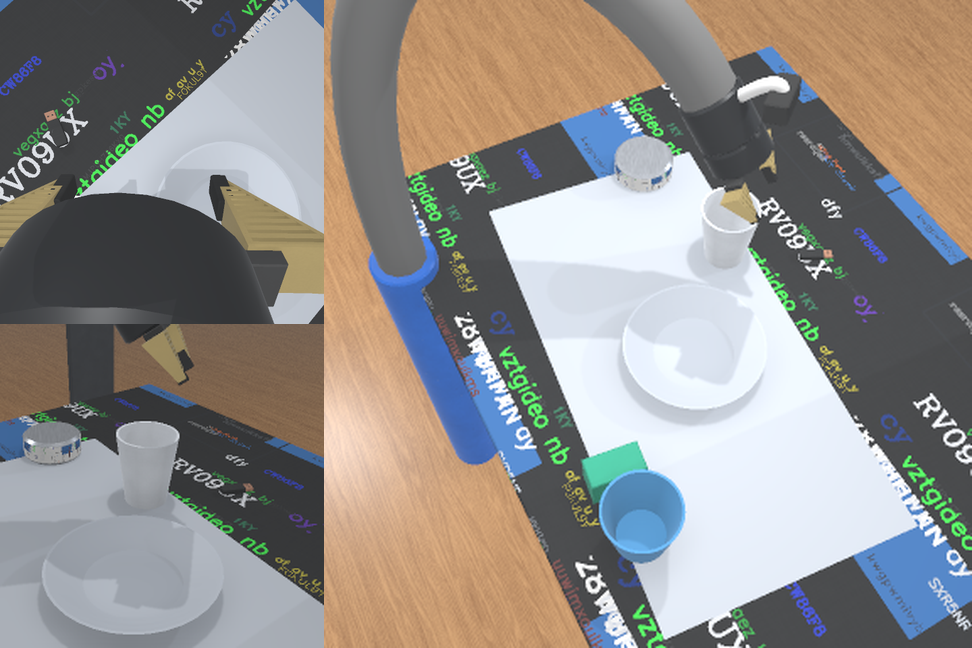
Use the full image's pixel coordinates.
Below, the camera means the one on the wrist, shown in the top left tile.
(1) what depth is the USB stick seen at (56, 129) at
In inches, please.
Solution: Roughly 12.0 inches.
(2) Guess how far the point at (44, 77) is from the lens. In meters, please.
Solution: Roughly 0.317 meters.
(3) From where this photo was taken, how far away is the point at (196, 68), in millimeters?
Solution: Roughly 345 millimeters.
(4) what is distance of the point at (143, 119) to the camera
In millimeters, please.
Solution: Roughly 327 millimeters.
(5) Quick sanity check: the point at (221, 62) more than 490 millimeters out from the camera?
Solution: No.
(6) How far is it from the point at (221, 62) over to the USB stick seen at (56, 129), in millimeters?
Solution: Roughly 237 millimeters.
